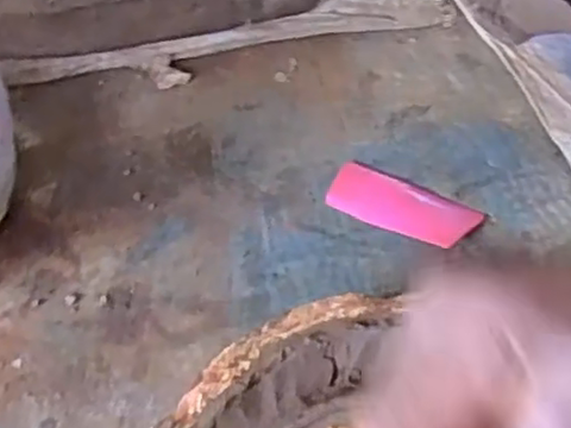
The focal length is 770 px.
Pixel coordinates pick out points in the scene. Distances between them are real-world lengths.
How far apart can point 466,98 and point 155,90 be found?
260 millimetres

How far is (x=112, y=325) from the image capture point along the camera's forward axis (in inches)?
20.46

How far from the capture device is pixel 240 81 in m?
0.65

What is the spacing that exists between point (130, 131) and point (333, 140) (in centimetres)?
16.3

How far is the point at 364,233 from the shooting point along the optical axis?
55.5cm

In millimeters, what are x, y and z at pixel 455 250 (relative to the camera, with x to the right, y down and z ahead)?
(119, 25, 542)

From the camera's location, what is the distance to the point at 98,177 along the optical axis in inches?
23.32

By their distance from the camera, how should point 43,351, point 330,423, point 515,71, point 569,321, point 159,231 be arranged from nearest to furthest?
point 569,321, point 330,423, point 43,351, point 159,231, point 515,71

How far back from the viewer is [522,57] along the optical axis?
655 mm

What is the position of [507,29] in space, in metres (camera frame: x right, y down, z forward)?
(0.196, -0.163, 0.666)

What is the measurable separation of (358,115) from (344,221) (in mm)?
109

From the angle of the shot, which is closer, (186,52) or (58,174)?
(58,174)

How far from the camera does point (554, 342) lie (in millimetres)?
234

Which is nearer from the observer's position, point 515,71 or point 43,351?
point 43,351

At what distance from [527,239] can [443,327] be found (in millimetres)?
330

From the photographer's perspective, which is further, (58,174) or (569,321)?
(58,174)

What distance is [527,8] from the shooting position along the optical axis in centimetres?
63.7

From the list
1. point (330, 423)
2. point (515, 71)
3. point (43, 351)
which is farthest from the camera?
point (515, 71)

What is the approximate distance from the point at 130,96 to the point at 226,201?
13.8 cm

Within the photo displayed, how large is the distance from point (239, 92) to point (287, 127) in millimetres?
56

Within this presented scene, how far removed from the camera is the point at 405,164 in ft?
1.94

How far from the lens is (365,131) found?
2.017 ft

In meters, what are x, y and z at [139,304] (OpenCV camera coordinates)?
(-0.098, 0.060, 0.527)
